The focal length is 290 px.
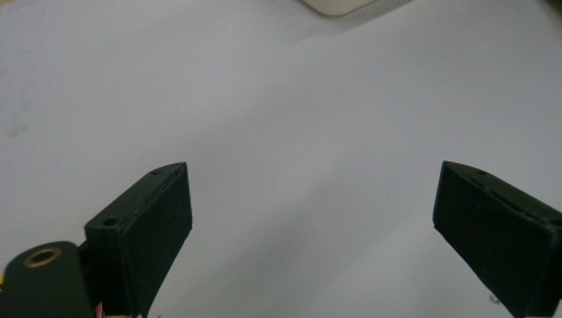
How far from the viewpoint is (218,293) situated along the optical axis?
13.9 centimetres

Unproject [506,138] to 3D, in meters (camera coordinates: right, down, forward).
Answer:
(0.149, -0.014, 0.188)

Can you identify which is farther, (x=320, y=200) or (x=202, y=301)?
(x=320, y=200)

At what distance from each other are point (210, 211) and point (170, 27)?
186 millimetres

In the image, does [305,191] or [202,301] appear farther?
[305,191]

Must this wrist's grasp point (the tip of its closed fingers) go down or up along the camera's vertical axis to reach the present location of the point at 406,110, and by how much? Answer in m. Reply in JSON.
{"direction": "up", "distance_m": 0.042}

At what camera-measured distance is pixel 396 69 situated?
0.738 ft

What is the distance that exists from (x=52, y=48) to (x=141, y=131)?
0.134 meters

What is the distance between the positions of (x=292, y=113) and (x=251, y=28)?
10.6 cm

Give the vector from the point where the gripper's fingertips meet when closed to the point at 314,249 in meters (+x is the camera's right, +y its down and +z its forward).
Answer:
(0.008, 0.040, 0.036)

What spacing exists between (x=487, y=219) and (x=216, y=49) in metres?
0.224

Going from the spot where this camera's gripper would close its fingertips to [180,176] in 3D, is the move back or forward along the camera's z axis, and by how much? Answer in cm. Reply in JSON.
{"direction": "back", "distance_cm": 2.1}

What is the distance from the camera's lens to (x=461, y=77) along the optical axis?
220 millimetres

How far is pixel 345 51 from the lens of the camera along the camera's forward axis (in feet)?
0.779

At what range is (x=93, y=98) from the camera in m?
0.210

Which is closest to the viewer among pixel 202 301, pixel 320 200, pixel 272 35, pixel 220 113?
pixel 202 301

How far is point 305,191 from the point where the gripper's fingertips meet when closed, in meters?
0.056

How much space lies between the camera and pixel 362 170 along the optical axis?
176 millimetres

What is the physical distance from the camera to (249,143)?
0.187 metres

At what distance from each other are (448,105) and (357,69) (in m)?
0.071

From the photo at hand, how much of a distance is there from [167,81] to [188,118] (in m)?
0.044

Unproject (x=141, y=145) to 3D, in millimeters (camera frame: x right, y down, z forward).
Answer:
(-91, -9, 187)

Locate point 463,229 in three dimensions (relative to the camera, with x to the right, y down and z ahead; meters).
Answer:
(0.054, 0.021, 0.085)

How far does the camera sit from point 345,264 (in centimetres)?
14.6

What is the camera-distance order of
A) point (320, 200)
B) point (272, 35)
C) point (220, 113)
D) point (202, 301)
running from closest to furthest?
1. point (202, 301)
2. point (320, 200)
3. point (220, 113)
4. point (272, 35)

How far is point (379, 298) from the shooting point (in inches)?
5.39
